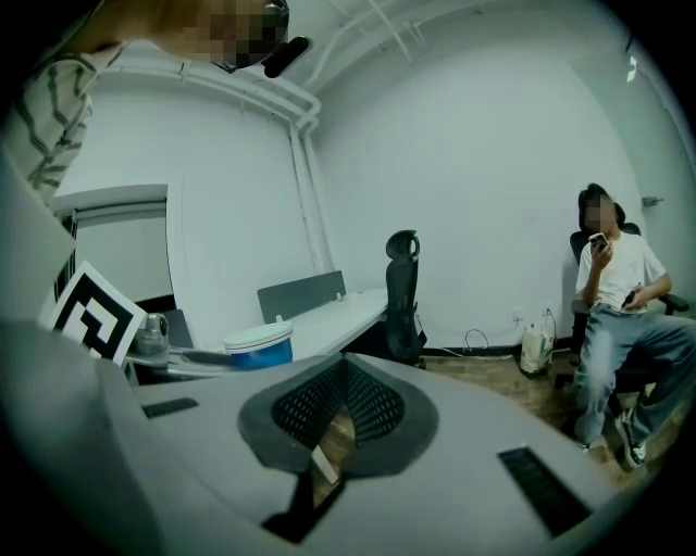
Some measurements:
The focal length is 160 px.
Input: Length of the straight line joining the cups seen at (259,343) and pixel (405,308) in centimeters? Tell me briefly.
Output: Roughly 107.4 cm in a straight line.
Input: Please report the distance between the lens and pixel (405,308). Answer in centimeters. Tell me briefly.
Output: Maybe 107.8 cm.
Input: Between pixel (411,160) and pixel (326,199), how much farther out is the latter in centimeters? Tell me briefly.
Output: Close to 51.0 cm.
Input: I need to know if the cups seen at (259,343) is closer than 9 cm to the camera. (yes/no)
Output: no
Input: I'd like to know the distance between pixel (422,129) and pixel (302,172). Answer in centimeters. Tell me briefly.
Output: Straight line: 119.3 cm.
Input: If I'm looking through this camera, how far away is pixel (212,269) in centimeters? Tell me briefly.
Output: Close to 84.1 cm.
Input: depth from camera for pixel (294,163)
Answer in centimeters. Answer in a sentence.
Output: Its depth is about 147.8 cm.
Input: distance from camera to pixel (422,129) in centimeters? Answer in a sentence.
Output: It's roughly 106.1 cm from the lens.
